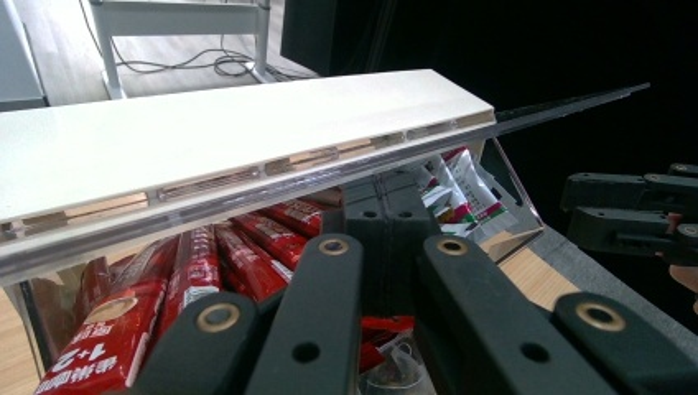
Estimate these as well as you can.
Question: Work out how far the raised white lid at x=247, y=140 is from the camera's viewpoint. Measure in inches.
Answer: About 6.5 in.

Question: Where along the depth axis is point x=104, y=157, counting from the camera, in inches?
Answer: About 5.4 in.

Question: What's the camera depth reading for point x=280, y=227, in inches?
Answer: About 7.4 in.

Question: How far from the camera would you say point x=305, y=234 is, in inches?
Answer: About 7.2 in.

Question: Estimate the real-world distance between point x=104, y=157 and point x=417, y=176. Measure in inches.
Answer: About 6.8 in.

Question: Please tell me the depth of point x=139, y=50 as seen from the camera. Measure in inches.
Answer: About 79.8 in.

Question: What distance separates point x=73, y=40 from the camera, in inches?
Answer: About 75.8 in.

